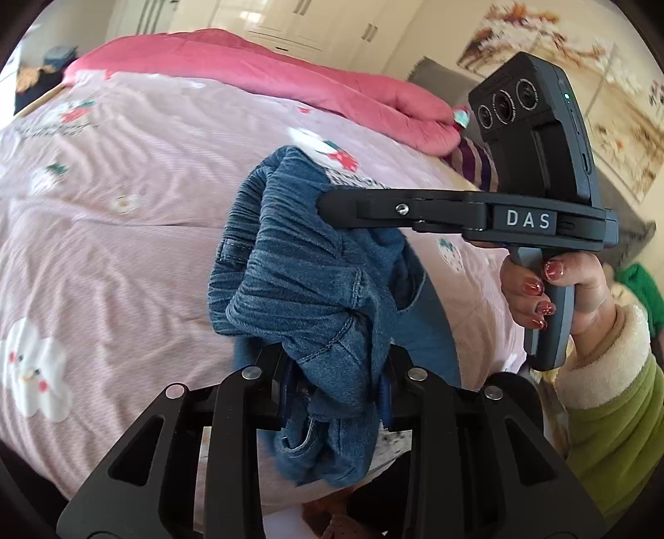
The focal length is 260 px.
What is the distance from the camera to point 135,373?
4.76 inches

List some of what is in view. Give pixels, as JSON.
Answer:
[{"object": "bunched pants", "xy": [315, 265]}]

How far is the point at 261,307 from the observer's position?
9.0 centimetres

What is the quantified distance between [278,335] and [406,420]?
0.054 metres

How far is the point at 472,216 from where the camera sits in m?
0.081

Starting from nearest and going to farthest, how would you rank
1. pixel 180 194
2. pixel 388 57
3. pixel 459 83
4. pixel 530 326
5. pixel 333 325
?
pixel 333 325 → pixel 530 326 → pixel 180 194 → pixel 459 83 → pixel 388 57

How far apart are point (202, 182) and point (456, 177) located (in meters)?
0.932

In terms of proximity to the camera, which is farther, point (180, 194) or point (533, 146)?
point (180, 194)

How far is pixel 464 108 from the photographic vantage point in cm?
132.0

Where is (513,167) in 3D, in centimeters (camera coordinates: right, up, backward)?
(11.8, 6.3, -12.6)

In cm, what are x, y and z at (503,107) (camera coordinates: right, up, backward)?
(10.7, 9.8, -11.0)

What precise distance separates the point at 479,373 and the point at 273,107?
0.654m

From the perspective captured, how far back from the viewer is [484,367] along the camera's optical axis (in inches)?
10.51

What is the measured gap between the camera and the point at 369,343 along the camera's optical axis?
0.092m

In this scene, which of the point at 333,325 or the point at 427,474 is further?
the point at 333,325

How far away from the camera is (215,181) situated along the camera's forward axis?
282 millimetres

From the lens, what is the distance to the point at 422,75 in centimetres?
164.5

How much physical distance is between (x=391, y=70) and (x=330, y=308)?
328.8cm
